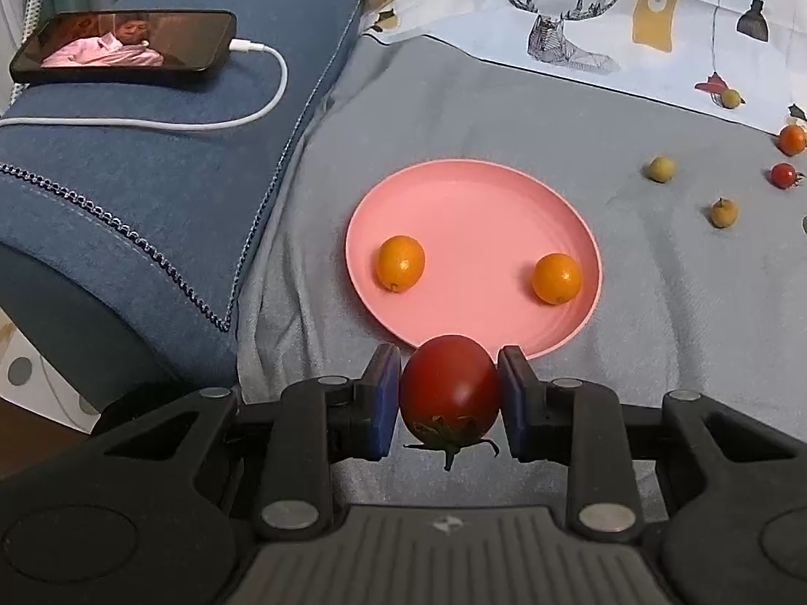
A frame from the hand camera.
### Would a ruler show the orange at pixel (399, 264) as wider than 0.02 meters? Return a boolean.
true

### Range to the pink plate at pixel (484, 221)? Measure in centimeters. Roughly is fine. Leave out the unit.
46

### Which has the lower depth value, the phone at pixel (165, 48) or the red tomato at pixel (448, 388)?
red tomato

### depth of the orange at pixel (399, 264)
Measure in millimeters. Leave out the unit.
393

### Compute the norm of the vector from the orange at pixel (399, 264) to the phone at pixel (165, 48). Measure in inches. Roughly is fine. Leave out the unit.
9

